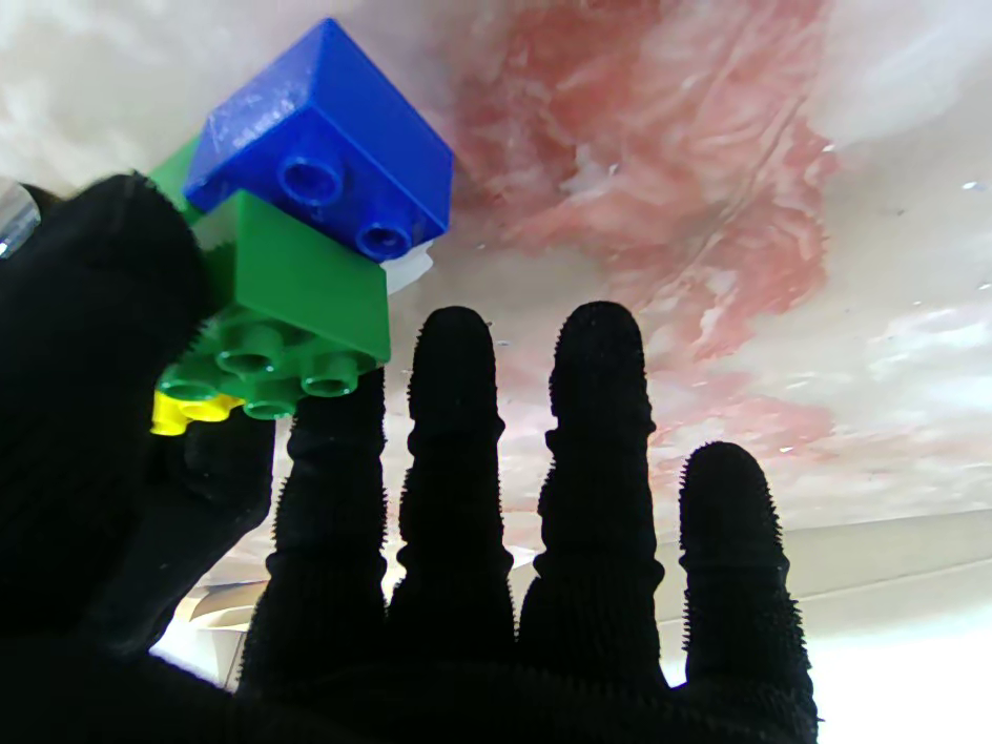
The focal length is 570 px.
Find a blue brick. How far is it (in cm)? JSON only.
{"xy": [319, 140], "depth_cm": 8.6}
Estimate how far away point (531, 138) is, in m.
0.108
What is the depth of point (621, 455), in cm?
11.5
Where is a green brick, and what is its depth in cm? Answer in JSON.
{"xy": [291, 339], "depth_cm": 9.5}
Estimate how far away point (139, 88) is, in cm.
10.0
